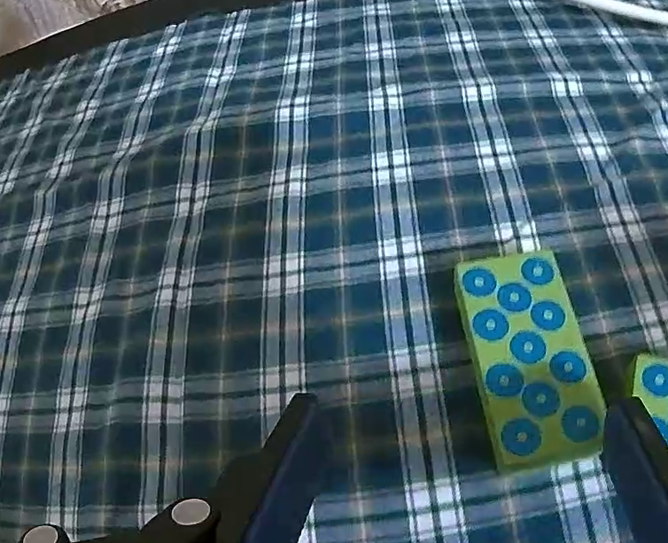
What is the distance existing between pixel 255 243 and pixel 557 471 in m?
0.12

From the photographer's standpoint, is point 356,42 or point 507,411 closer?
point 507,411

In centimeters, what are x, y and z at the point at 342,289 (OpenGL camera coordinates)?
(0.3, -0.5, -17.0)

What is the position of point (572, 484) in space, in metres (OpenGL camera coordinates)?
(0.059, -0.056, -0.124)

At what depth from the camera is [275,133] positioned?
214 millimetres

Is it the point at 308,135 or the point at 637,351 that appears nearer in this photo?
the point at 637,351

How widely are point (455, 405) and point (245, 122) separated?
142mm

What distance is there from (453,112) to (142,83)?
0.520ft

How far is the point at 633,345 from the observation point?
0.14 m

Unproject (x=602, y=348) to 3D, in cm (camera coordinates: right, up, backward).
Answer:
(7.7, -2.3, -14.3)

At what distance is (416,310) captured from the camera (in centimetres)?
16.1

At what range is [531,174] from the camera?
0.18 m

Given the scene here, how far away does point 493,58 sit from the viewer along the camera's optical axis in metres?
0.22

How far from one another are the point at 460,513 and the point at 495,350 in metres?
0.04

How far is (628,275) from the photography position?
154 millimetres

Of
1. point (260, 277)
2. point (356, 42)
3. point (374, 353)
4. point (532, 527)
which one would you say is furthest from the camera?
point (356, 42)

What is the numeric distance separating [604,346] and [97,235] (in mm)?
186

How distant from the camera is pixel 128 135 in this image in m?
0.23

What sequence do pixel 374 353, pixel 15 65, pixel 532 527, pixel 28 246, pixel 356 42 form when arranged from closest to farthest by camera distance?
1. pixel 532 527
2. pixel 374 353
3. pixel 28 246
4. pixel 356 42
5. pixel 15 65

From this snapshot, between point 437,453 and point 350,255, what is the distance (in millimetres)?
69

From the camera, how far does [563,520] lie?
120 mm

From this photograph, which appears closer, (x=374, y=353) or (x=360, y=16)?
(x=374, y=353)

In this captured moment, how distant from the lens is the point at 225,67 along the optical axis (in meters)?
0.25
